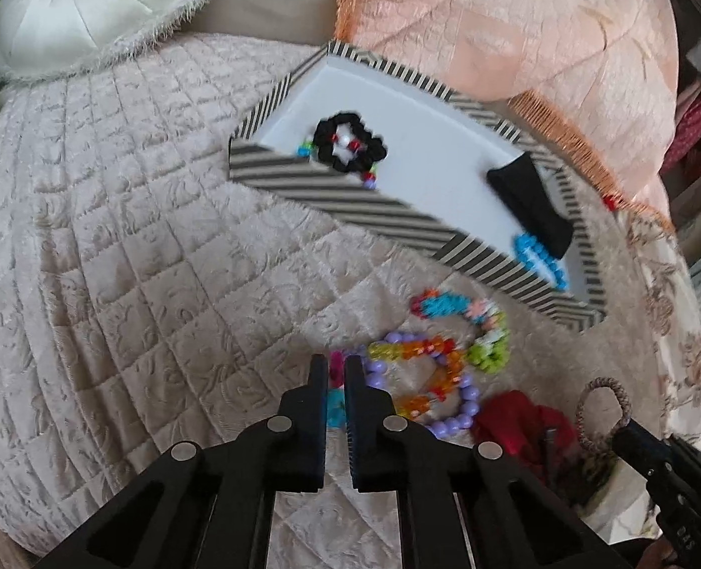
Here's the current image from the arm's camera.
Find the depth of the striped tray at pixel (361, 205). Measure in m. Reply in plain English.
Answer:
Along the camera's viewing axis, the striped tray at pixel (361, 205) is 0.181 m out.
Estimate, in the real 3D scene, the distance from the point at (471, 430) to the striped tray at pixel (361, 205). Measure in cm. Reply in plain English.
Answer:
The actual distance between the point at (471, 430) and the striped tray at pixel (361, 205) is close to 15.0 cm.
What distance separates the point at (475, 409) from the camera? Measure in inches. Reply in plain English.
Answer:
Seen from the camera, the point at (475, 409) lies at a depth of 6.2 in.
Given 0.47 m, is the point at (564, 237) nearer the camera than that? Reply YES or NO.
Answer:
YES
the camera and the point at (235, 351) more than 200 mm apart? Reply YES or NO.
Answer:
NO
